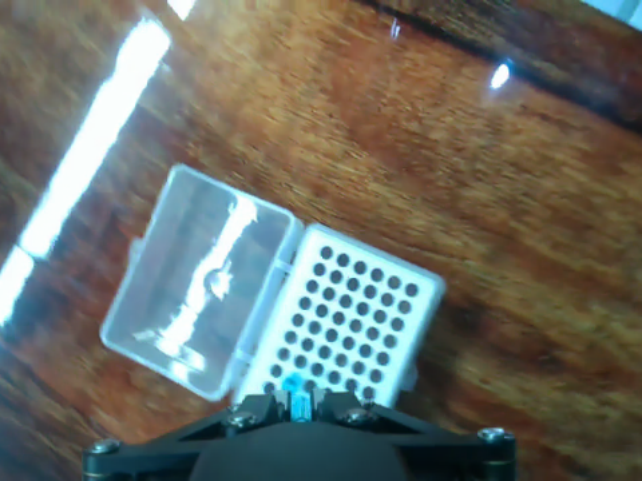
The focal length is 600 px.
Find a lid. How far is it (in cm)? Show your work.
Position in the image: (213, 258)
Endpoints: (162, 373), (242, 192)
Size in the image = √((242 − 162)² + (373 − 192)²) = 198 px
Actual size ≈ 13.3 cm
Distance from the camera = focal length × actual size / size in the image = 600 × 13.3 / 198 = 40.3 cm
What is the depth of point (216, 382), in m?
0.402
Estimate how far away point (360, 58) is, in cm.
40.4
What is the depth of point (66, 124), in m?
0.425
